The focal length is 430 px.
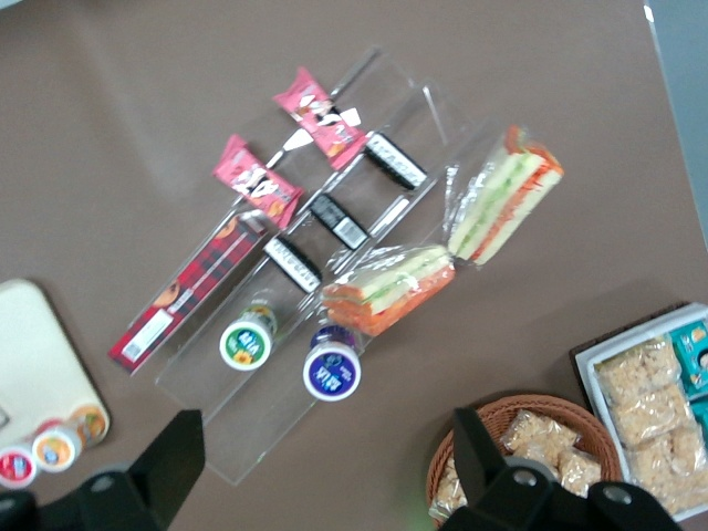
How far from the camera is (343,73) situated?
0.585 metres

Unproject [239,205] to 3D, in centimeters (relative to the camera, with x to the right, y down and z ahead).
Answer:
(-16.8, -8.6, 60.1)

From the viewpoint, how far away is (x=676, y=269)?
0.649 metres

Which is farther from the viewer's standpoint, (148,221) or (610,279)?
(610,279)

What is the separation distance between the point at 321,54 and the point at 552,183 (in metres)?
0.374

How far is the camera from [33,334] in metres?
0.617

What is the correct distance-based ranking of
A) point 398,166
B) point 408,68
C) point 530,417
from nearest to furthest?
point 398,166, point 408,68, point 530,417

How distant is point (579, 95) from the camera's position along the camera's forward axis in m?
0.604

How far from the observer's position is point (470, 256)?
46.9 centimetres

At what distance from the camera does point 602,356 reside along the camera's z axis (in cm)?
60.9

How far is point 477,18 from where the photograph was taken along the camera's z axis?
1.910 ft

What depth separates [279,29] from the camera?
573mm

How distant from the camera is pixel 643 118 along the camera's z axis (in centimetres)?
61.2

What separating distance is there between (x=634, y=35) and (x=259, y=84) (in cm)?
53.0

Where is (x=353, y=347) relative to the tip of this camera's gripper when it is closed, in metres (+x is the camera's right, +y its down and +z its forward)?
(0.004, 0.031, 0.282)

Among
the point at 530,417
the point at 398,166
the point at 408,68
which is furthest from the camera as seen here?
the point at 530,417

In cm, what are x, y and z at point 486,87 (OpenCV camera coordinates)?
(17.9, -25.1, 59.7)

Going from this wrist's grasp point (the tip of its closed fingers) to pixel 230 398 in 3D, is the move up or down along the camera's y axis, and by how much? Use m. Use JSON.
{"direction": "down", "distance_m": 0.148}

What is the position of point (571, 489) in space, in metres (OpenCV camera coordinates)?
(0.312, 0.329, 0.621)

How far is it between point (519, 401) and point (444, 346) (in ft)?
0.431

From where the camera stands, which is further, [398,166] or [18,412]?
[18,412]

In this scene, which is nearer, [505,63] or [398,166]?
[398,166]

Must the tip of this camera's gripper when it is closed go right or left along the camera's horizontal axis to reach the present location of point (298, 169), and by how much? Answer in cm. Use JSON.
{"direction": "left", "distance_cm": 7.6}

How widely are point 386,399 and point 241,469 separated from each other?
0.253 meters

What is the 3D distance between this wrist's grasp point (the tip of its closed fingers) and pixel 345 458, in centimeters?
57.3

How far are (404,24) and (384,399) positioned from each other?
54.4cm

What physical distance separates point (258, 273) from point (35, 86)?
39.0 cm
